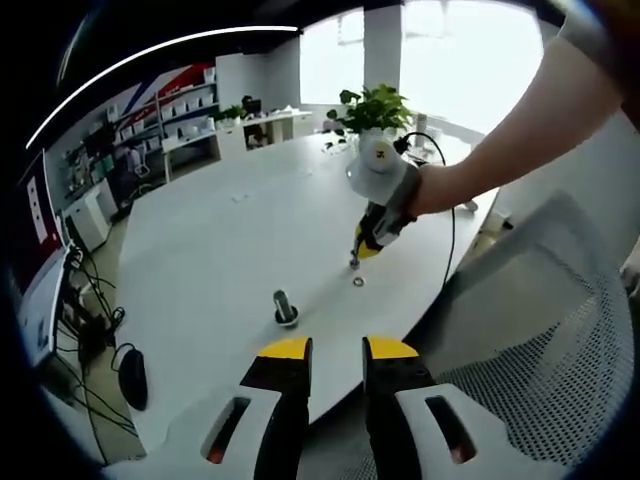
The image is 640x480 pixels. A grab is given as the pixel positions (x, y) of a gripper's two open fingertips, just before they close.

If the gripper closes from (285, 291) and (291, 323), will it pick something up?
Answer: Yes

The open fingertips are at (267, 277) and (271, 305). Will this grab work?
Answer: No

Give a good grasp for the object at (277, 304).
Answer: [[262, 313], [305, 302]]

